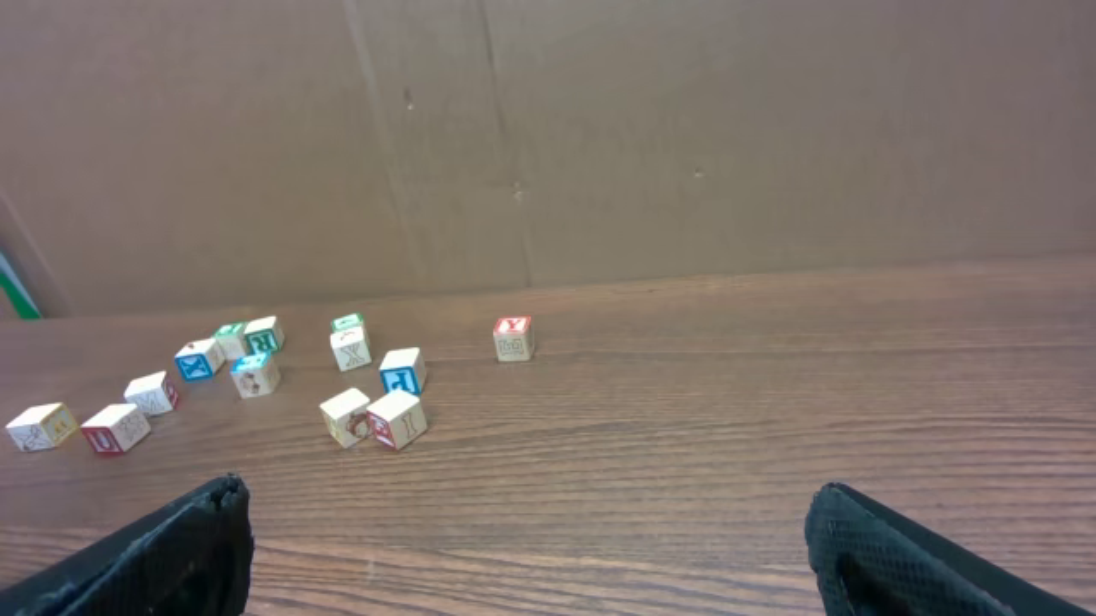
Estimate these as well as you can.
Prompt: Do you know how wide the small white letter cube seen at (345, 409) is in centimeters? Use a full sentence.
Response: To grasp the small white letter cube seen at (345, 409), the gripper must open about 3.2 centimeters.

